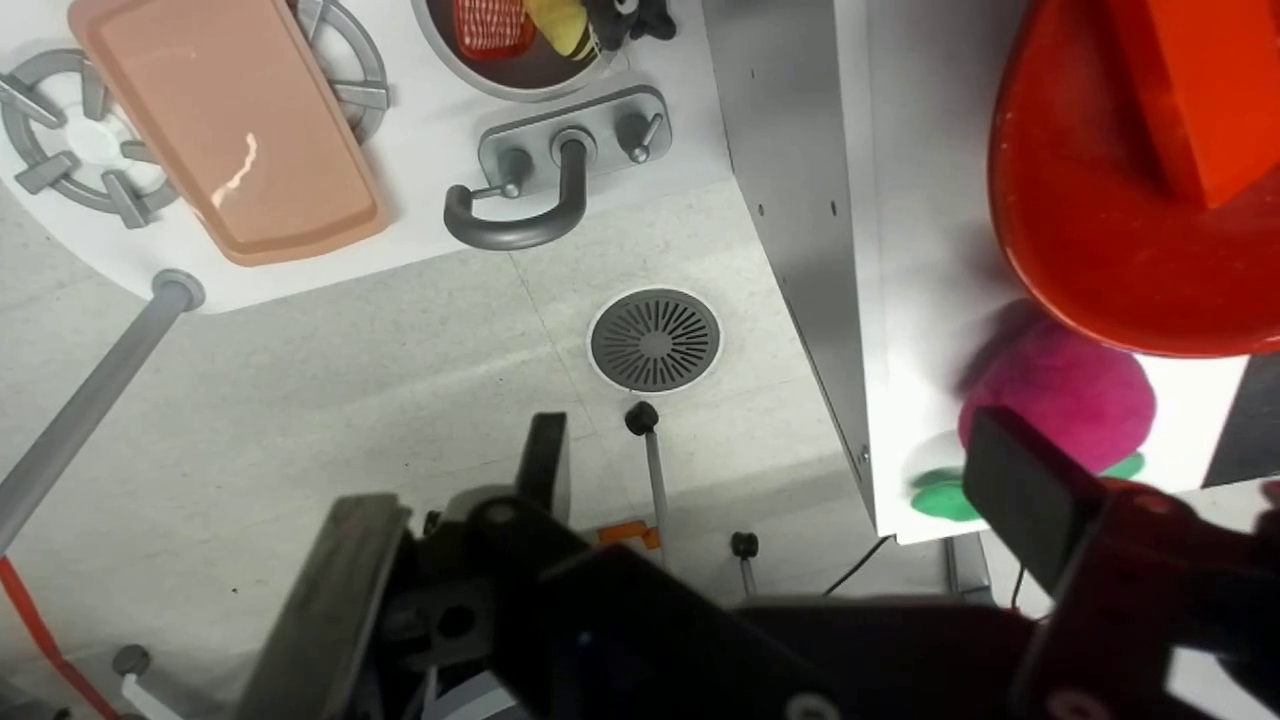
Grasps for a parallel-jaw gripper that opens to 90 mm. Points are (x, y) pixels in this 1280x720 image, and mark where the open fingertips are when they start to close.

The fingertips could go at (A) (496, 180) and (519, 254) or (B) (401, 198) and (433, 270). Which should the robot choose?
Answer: A

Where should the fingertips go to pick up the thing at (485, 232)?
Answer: [[463, 174], [547, 261]]

